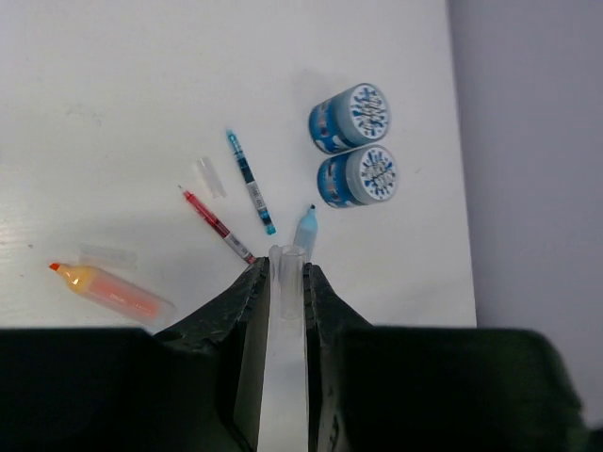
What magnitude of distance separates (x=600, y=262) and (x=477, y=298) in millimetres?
202

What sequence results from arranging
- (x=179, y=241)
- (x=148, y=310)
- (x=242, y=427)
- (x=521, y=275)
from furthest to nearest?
1. (x=521, y=275)
2. (x=179, y=241)
3. (x=148, y=310)
4. (x=242, y=427)

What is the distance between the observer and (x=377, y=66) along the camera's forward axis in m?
0.511

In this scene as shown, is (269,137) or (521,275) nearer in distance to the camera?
(269,137)

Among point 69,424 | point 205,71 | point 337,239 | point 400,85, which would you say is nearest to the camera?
point 69,424

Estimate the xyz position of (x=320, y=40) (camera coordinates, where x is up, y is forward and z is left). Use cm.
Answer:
(23.3, 45.3, -2.4)

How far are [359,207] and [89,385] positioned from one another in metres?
0.458

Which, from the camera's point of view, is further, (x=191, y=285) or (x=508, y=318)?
(x=508, y=318)

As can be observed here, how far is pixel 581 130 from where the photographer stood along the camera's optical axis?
519 millimetres

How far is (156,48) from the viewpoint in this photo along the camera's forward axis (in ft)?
1.108

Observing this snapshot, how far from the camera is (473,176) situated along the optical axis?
0.653m

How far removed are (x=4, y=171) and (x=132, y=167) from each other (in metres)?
0.089

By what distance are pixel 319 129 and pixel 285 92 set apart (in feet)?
0.187

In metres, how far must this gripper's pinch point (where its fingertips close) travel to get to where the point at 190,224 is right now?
0.224

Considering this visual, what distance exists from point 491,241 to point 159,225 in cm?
55.2

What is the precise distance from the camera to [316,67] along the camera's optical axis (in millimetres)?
447

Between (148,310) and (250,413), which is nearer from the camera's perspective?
(250,413)

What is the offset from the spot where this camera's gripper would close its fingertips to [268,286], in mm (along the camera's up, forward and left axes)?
(-3, -20, 6)

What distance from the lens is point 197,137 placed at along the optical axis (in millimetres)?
357

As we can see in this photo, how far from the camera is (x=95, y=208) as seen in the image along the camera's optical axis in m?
0.304

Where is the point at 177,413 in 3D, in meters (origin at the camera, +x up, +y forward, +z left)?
(-0.025, 0.049, 0.016)

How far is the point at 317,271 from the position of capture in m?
0.132

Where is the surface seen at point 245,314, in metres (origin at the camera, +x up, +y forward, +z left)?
(-0.021, 0.090, 0.014)

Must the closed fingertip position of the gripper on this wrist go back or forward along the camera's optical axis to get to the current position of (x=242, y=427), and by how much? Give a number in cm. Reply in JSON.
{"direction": "back", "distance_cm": 7.0}

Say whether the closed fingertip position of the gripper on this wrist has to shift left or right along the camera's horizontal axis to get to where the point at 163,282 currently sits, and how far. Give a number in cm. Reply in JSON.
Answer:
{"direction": "left", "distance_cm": 11.8}

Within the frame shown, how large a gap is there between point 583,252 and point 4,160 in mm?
689

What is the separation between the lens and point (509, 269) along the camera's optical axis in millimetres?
621
